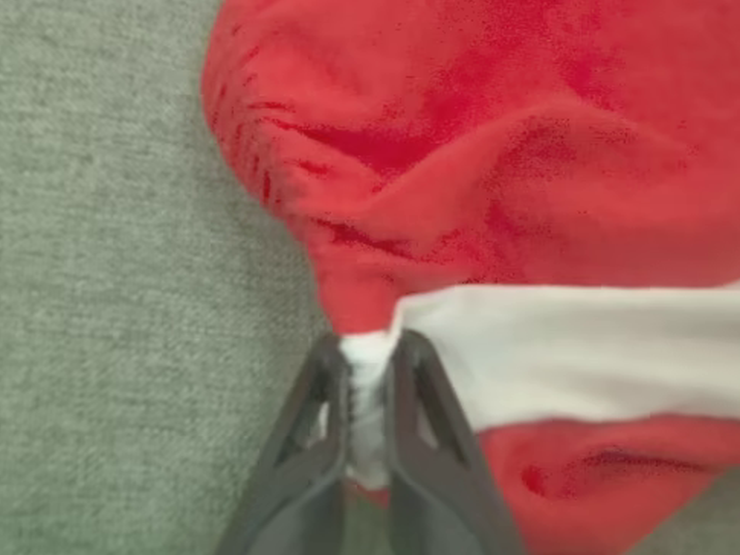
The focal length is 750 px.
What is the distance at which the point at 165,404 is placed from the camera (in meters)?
0.107

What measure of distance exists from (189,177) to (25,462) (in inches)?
2.07

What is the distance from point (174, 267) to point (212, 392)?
2.2cm

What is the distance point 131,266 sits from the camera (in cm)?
11.5

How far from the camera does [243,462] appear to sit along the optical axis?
106mm

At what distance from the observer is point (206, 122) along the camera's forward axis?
0.427 ft

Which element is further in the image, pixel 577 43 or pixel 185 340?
pixel 577 43

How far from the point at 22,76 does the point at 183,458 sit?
0.070m

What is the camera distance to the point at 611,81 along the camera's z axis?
0.494ft

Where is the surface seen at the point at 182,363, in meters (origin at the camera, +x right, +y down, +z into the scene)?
(-0.028, 0.013, 0.110)

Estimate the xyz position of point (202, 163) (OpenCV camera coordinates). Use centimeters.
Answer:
(-2.8, -1.9, 12.8)

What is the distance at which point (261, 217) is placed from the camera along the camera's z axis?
126 mm

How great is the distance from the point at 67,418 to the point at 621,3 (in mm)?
130

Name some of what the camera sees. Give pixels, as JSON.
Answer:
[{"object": "garment", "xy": [678, 60]}]

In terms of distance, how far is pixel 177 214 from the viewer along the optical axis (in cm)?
12.2

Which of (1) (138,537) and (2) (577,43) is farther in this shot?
(2) (577,43)

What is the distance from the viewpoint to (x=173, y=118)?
130 mm
